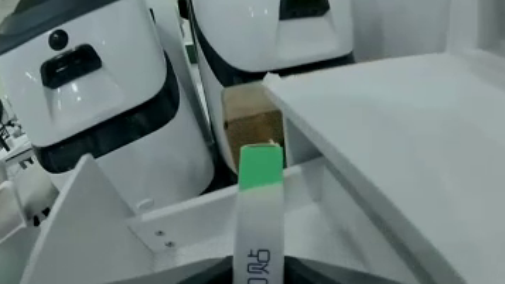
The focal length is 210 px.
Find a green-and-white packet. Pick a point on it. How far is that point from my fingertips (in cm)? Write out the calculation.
Where the fingertips would meet: at (246, 252), depth: about 10.7 cm
Green-and-white packet: at (258, 271), depth: about 9.3 cm
Forward = object depth - fingertip depth = 9.3 - 10.7 = -1.4 cm
Right of the fingertips: about 0.6 cm
Down from the fingertips: about 0.4 cm
Straight-line distance = sqrt(forward^2 + right^2 + down^2) = sqrt((-1.4)^2 + 0.6^2 + 0.4^2) = 1.6 cm
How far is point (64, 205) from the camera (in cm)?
16.8
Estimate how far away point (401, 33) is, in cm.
62.3
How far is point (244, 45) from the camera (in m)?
0.578
